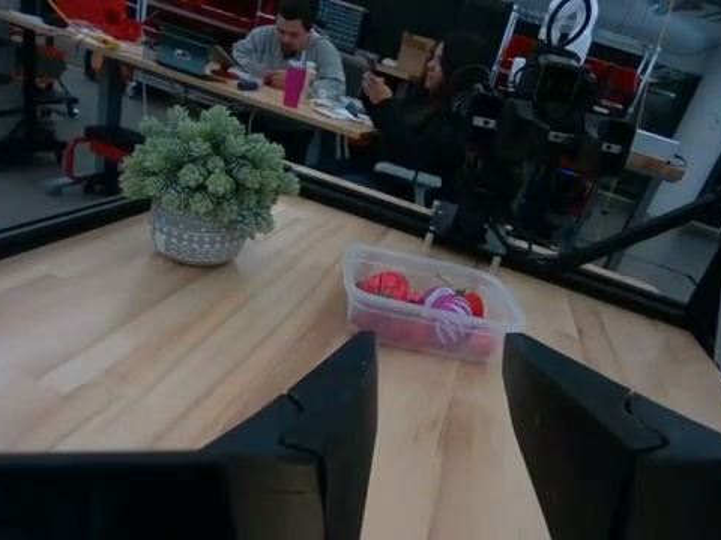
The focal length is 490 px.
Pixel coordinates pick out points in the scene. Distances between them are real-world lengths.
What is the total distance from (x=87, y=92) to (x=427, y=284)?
147.76 inches

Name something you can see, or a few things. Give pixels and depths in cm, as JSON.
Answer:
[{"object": "purple-striped ball", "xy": [442, 302], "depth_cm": 45.7}]

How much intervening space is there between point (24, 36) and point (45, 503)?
133.21 inches

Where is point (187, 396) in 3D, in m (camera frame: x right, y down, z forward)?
(-0.114, 0.084, 0.328)

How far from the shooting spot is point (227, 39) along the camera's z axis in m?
2.619

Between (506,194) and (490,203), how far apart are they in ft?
0.090

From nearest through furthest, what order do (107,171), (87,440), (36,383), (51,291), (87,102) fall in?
(87,440) < (36,383) < (51,291) < (107,171) < (87,102)

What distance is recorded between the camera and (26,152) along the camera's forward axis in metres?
2.893

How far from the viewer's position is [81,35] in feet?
7.569

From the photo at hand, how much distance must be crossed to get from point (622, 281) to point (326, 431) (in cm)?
80.9

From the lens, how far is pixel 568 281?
718 mm

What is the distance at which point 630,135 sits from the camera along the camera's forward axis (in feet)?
1.706

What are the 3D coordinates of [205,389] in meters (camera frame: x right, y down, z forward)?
(-0.105, 0.082, 0.339)

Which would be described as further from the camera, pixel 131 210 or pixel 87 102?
pixel 87 102

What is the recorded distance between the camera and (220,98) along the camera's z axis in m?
2.393

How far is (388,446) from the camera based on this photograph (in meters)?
0.329

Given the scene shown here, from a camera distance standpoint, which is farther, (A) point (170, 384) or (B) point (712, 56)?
(B) point (712, 56)

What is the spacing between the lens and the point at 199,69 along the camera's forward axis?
2133 mm
